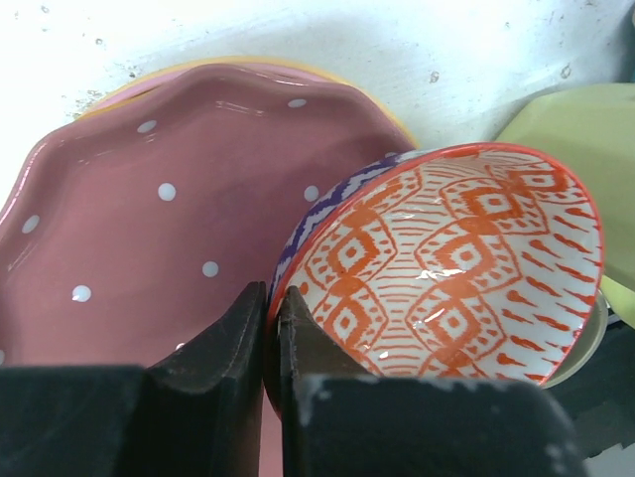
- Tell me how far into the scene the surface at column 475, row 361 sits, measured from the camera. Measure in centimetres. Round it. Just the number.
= 18
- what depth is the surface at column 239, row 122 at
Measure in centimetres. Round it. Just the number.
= 15
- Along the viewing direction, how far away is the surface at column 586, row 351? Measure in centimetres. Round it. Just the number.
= 24
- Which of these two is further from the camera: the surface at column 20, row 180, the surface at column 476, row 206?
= surface at column 476, row 206
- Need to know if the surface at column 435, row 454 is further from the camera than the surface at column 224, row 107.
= no
